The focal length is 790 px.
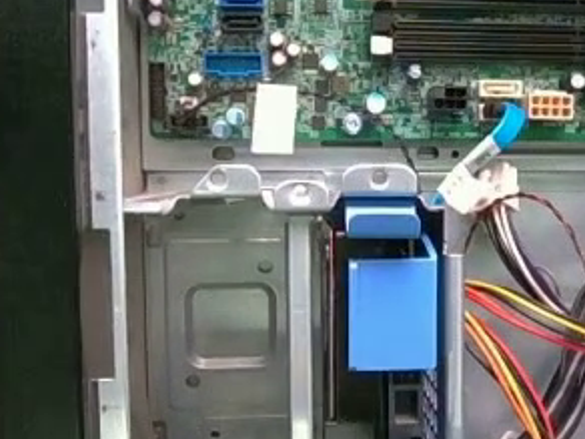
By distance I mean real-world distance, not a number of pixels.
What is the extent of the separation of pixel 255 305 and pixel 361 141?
83 mm

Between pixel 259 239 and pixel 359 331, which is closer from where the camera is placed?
pixel 359 331

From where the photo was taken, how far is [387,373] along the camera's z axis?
188 mm

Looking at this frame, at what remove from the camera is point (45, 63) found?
0.16 metres

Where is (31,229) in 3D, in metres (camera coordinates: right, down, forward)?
(-0.052, 0.002, 0.166)

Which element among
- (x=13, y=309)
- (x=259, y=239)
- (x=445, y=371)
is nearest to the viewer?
(x=13, y=309)

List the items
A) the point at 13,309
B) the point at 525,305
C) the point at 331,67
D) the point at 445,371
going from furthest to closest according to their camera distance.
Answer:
the point at 331,67
the point at 525,305
the point at 445,371
the point at 13,309

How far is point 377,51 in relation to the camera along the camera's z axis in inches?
11.69

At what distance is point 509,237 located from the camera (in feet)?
1.01

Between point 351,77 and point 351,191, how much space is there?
14.6 centimetres

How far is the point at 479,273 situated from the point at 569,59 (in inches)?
3.77

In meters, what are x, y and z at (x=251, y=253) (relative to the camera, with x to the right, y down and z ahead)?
(-0.016, 0.014, 0.337)

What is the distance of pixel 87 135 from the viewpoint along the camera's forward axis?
170mm

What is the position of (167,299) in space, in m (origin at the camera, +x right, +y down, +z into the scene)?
(-0.051, 0.034, 0.339)

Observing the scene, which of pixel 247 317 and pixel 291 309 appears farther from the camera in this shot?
pixel 247 317

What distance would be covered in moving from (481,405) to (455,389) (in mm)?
156

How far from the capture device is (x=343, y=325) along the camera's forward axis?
186 mm

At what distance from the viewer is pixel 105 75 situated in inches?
6.69

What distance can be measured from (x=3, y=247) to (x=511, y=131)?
0.573 ft

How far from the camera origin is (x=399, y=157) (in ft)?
1.07

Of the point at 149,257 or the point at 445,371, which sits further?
the point at 149,257

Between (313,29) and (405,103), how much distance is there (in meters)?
0.05

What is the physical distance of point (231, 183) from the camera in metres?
0.18
